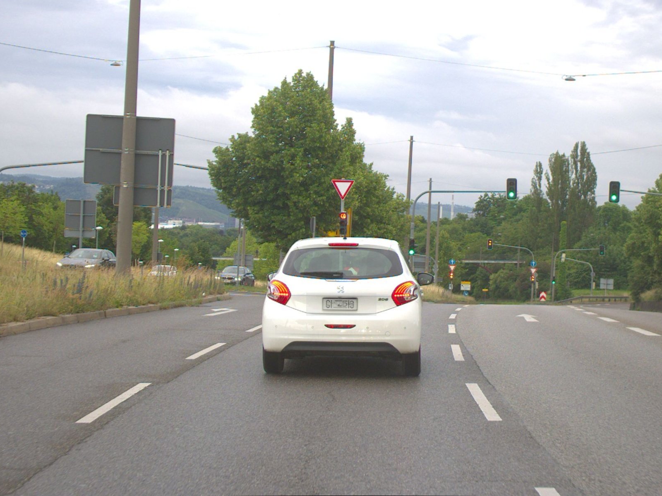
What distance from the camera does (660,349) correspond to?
19.5 meters

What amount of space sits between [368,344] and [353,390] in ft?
2.16

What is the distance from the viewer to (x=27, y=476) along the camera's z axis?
331 inches

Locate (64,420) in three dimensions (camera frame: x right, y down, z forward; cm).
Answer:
(-205, 132, 1090)

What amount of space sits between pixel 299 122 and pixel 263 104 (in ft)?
6.79

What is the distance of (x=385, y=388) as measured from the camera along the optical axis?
535 inches

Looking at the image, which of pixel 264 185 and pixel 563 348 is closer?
pixel 563 348

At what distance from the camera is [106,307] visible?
86.3 feet

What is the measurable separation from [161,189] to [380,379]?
23.5 metres

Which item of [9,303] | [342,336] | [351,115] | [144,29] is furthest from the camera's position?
[351,115]

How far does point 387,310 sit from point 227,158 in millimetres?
49661

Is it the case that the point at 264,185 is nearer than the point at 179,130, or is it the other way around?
the point at 179,130

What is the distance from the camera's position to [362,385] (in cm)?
1375

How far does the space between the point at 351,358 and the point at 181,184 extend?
75.5ft

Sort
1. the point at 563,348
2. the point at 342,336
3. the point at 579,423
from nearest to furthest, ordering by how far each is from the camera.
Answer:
the point at 579,423, the point at 342,336, the point at 563,348

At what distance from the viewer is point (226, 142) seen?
63.7 m

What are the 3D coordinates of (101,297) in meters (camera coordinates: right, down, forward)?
(-4.14, 0.89, 25.64)

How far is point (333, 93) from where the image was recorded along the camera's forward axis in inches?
2483

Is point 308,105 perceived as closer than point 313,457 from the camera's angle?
No

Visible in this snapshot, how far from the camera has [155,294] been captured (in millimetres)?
31261

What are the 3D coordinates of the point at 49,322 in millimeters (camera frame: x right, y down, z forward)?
(-4443, 1165, 22449)

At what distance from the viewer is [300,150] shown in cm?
6192

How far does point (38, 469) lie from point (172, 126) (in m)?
28.8
